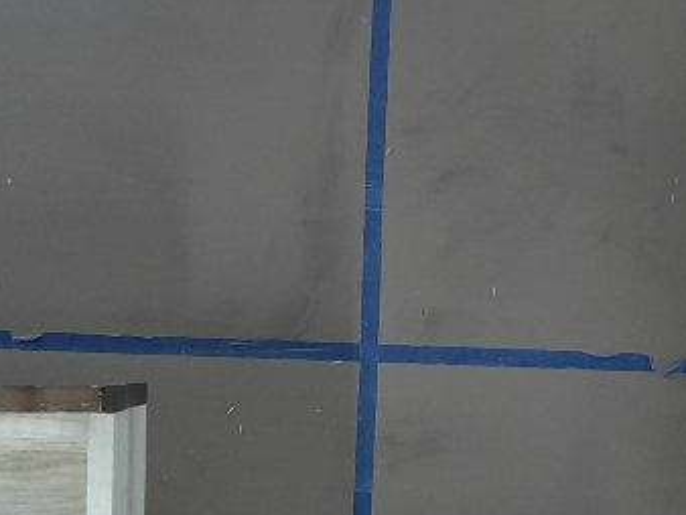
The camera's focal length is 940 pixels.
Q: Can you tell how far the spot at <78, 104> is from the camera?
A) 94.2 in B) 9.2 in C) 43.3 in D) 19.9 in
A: D) 19.9 in
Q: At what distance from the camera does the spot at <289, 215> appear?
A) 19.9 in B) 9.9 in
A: A) 19.9 in
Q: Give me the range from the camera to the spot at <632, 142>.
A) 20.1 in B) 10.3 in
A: A) 20.1 in
